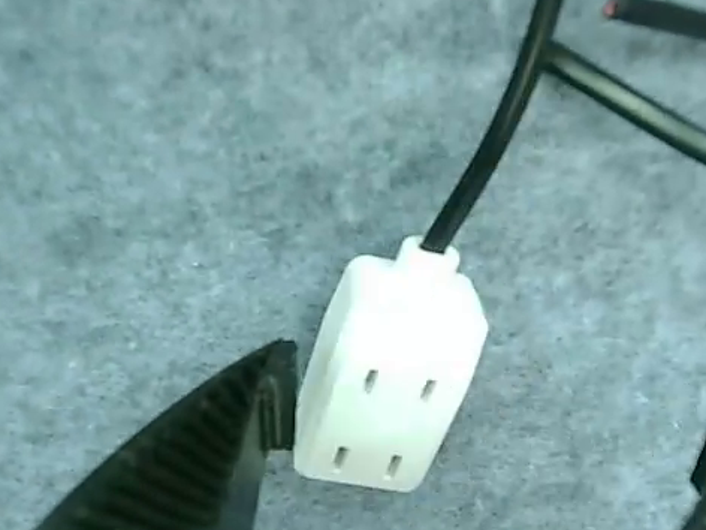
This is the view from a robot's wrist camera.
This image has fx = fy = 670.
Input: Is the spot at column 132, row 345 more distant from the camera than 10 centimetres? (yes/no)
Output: Yes.
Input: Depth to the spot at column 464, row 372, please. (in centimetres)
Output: Somewhere near 13.4 centimetres.
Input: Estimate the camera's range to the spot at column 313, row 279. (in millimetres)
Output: It's 147 millimetres away.
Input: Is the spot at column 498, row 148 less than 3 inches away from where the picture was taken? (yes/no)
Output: No.
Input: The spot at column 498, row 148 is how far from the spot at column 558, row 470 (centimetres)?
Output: That's roughly 9.3 centimetres.
